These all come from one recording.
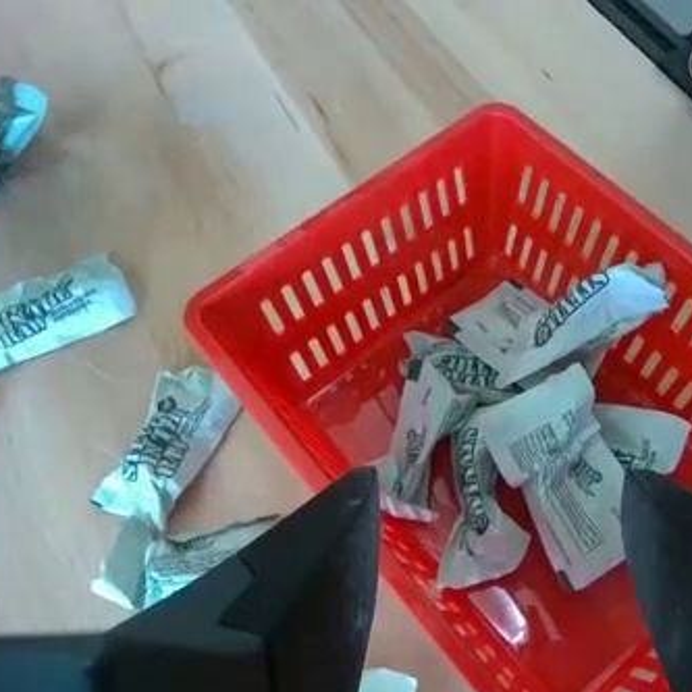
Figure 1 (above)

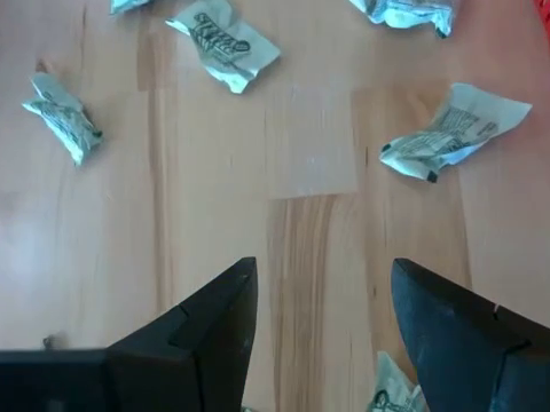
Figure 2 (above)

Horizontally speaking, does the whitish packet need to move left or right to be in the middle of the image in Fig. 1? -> Right
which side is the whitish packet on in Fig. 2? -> Right
